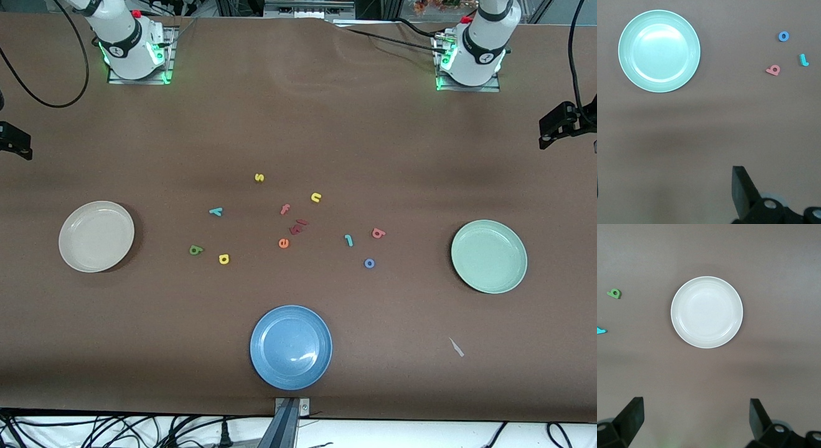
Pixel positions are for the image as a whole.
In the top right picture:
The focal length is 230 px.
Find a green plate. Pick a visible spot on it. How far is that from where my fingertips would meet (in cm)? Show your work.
Where the fingertips would meet: pixel (665, 171), depth ≈ 16.4 cm
Green plate: pixel (659, 51), depth ≈ 57.1 cm
Ahead = object depth - fingertip depth = 57.1 - 16.4 = 40.7 cm
Right of the fingertips ≈ -4.1 cm
Down from the fingertips ≈ -14.6 cm
Distance = sqrt(ahead^2 + right^2 + down^2) = sqrt(40.7^2 + (-4.1)^2 + (-14.6)^2) = 43.4 cm
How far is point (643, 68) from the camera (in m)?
0.575
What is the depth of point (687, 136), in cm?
60.5
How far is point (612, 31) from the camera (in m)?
0.569
